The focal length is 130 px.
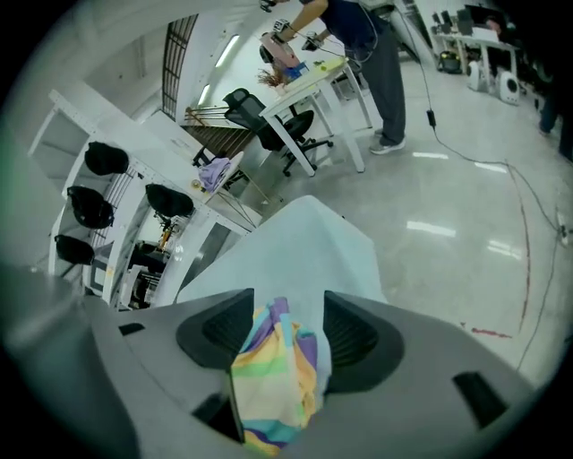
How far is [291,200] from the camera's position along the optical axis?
1350mm

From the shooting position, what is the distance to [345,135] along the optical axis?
770 millimetres

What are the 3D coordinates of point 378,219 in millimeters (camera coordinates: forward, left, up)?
(755, -557, 43)

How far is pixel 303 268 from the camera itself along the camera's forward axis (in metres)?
0.18

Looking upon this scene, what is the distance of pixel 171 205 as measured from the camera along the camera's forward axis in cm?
53.5

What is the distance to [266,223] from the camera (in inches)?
10.95

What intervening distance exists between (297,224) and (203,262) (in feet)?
4.89

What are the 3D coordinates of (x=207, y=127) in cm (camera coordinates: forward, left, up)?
(364.4, 281.2, 339.3)

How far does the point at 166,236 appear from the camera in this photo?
4235 millimetres

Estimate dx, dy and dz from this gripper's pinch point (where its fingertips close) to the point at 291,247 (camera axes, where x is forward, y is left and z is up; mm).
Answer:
(102, -11, 19)

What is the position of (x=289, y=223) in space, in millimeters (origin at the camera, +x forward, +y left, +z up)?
(237, -1, 4)

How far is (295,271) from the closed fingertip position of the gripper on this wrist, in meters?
0.08

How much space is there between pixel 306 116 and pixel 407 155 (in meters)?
0.98

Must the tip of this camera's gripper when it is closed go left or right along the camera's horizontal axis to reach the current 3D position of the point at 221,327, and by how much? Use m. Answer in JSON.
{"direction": "left", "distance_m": 0.029}

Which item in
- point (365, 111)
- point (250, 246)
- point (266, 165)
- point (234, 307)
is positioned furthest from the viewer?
point (266, 165)

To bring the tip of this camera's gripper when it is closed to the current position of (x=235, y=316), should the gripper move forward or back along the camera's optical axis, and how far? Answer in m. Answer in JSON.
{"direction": "back", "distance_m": 0.035}

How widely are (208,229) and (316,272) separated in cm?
79.3

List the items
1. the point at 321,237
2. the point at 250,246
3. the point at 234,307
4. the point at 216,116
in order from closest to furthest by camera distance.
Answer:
1. the point at 234,307
2. the point at 321,237
3. the point at 250,246
4. the point at 216,116

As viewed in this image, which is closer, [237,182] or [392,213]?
[392,213]

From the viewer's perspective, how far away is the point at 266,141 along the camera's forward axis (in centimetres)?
129.9

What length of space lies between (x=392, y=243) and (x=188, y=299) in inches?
37.81

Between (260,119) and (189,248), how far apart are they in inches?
56.70

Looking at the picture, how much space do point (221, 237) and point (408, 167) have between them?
1821 mm

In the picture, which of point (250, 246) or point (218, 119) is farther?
point (218, 119)

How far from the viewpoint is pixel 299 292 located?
16.5cm

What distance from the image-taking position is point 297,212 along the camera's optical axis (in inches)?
9.38

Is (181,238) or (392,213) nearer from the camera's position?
(392,213)
